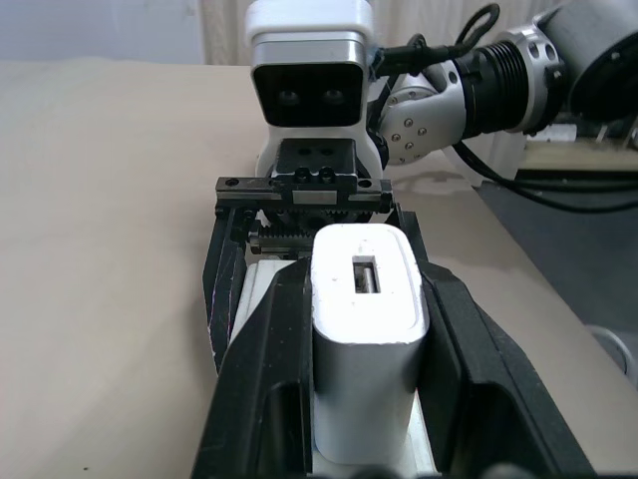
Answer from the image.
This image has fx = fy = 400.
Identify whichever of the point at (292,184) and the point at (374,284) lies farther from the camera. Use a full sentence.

Between the point at (292,184) and the point at (374,284), the one lying at greater depth is the point at (292,184).

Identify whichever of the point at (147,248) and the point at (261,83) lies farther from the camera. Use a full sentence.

Between the point at (147,248) and the point at (261,83), the one lying at greater depth is the point at (147,248).

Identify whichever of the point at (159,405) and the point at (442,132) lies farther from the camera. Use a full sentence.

Between the point at (159,405) and the point at (442,132), the one lying at greater depth is the point at (442,132).

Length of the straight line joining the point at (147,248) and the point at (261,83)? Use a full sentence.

The estimated distance from the point at (261,83) to the point at (147,248) is 120 mm.

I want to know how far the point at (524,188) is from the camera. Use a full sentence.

Relative to the camera, the point at (524,188) sits at a depth of 321 mm.

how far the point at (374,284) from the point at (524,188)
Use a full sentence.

Measured in 3D, the distance from the point at (374,284) to the point at (524,188) is 290 mm.

